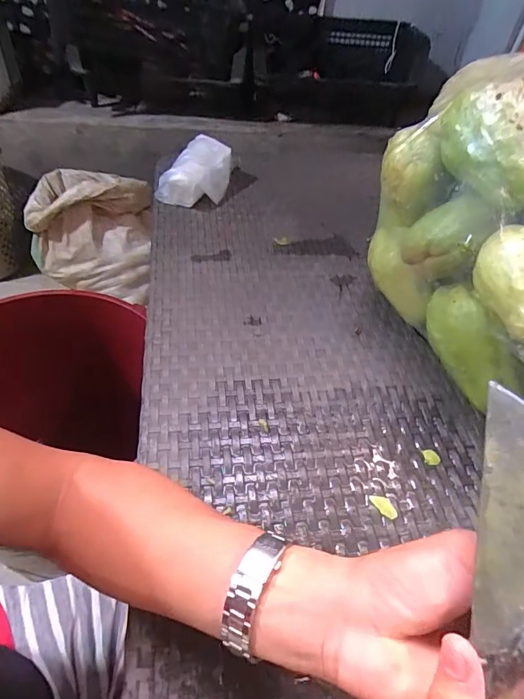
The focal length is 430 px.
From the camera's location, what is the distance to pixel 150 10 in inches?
59.22

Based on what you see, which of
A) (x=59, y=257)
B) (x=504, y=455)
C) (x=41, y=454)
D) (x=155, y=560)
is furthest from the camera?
(x=59, y=257)

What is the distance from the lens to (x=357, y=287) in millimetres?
588

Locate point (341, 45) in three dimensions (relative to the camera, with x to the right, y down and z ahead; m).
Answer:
(0.266, -1.008, 1.477)

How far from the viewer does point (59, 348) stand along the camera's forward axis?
0.765m

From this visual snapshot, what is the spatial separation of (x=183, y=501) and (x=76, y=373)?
55.5 cm

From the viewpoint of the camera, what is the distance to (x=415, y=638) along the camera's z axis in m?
0.206

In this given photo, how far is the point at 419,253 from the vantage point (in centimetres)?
43.1

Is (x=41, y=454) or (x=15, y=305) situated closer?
(x=41, y=454)

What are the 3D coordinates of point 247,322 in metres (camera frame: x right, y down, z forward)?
(-0.018, -0.033, 0.524)

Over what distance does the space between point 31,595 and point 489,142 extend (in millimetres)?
657

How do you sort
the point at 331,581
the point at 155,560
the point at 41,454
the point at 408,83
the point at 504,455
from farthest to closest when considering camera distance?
1. the point at 408,83
2. the point at 41,454
3. the point at 155,560
4. the point at 331,581
5. the point at 504,455

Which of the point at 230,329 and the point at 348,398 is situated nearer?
the point at 348,398

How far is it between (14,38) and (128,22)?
466mm

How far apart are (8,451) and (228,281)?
35.8 cm

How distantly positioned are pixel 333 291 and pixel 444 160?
206 millimetres

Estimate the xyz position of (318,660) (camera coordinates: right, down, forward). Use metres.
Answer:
(0.028, 0.157, 0.208)

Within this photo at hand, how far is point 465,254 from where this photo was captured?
397 millimetres

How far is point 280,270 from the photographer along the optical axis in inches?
23.19

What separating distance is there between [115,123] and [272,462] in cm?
141.4

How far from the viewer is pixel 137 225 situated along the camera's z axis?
4.367 feet

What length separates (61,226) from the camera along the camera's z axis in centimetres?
126.2

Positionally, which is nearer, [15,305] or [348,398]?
[348,398]
